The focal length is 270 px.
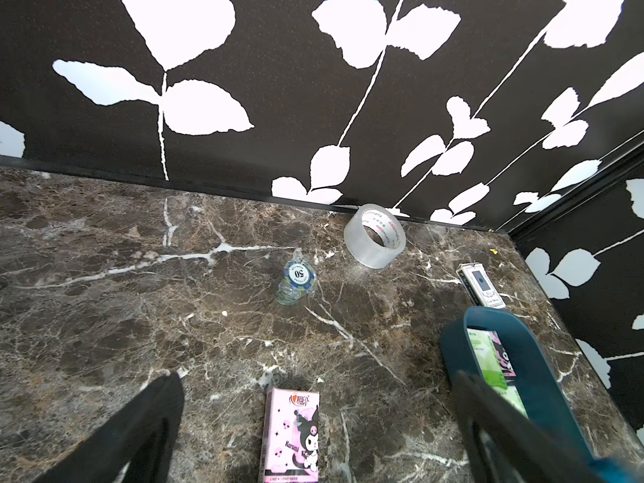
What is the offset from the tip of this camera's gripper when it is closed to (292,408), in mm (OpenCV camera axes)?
(-30, 107, 178)

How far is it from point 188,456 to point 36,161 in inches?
14.59

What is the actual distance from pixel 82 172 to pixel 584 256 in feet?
3.358

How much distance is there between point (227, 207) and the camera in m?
0.402

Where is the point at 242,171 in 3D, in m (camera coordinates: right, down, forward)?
(-0.126, -0.104, 0.425)

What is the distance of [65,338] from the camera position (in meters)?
0.249

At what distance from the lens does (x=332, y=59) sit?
31.8 cm

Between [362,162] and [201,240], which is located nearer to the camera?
[201,240]

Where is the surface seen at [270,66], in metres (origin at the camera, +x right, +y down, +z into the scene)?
(-0.060, -0.191, 0.310)

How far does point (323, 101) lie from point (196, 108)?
0.531 ft

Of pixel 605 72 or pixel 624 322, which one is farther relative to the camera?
pixel 624 322

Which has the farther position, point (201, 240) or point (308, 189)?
point (308, 189)

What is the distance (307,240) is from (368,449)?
0.265 meters

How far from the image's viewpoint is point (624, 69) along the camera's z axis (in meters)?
0.411

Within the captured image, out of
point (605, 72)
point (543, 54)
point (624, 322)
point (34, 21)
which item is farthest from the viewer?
point (624, 322)

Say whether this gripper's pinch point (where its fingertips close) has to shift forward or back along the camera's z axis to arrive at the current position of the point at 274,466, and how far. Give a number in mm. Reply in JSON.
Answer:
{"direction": "forward", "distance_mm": 149}

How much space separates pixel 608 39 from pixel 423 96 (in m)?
0.258

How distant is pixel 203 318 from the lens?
309 millimetres

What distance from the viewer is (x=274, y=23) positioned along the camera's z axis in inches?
10.93

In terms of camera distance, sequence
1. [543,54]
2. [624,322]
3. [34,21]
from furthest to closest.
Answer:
[624,322] → [543,54] → [34,21]

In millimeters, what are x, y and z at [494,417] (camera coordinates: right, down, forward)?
(49, 46, 77)

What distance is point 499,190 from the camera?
0.620 meters

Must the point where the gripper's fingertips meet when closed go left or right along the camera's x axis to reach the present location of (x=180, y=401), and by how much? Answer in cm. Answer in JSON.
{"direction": "left", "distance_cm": 4.9}

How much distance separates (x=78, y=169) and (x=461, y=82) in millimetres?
524

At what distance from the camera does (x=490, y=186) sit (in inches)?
23.69

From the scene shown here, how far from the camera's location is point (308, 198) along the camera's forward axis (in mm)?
510

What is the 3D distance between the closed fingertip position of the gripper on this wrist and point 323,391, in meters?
0.255
